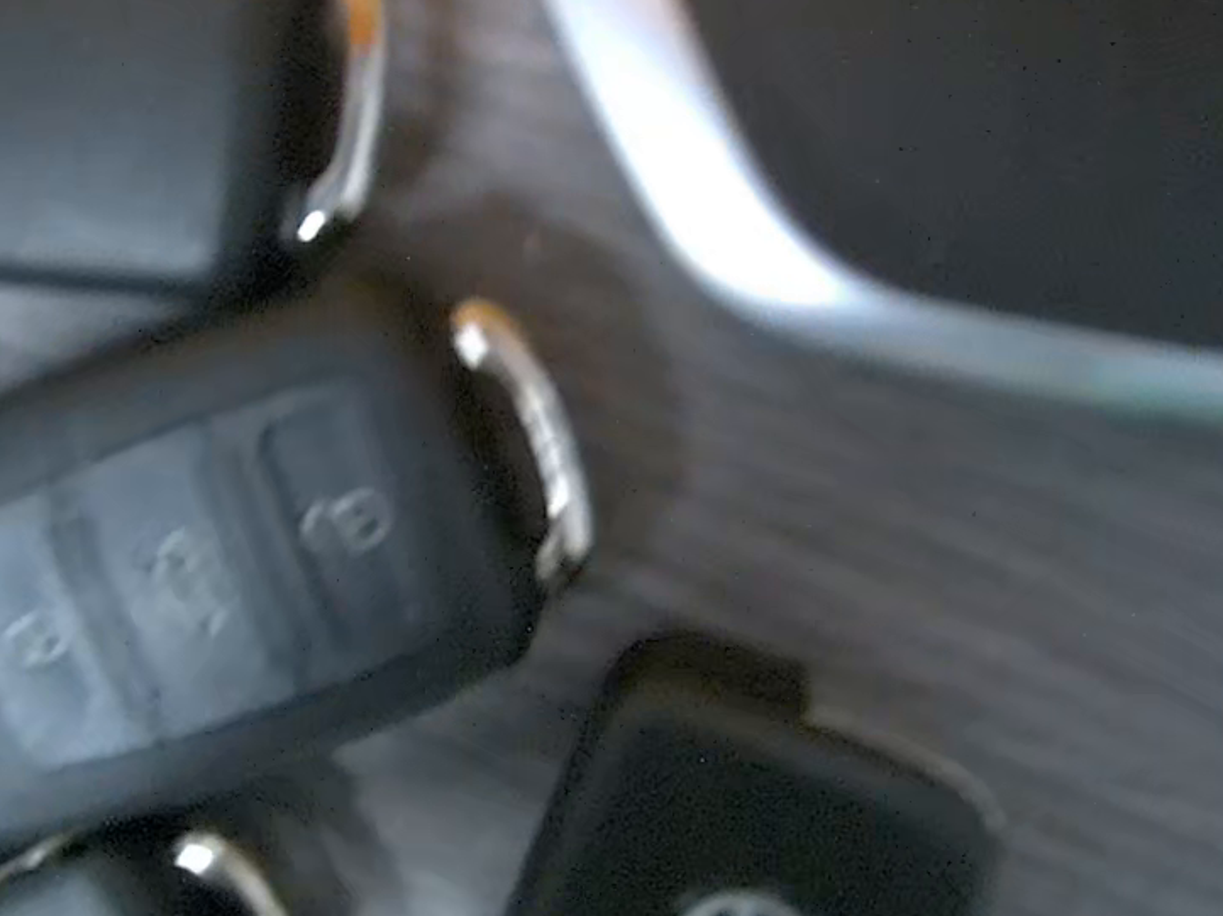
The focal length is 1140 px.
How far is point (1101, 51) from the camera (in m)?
0.08
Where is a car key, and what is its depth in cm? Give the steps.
Pixel: (195, 559)
Opposite edges: (98, 361), (260, 770)
Apparent span = sqrt((260 - 98)^2 + (770 - 361)^2) = 440 px
Physical span ≈ 3.2 cm
Distance from the camera = focal length * physical span / apparent span = 1140 * 3.2 / 440 = 8.3 cm
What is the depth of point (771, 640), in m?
0.10
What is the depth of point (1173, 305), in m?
0.08
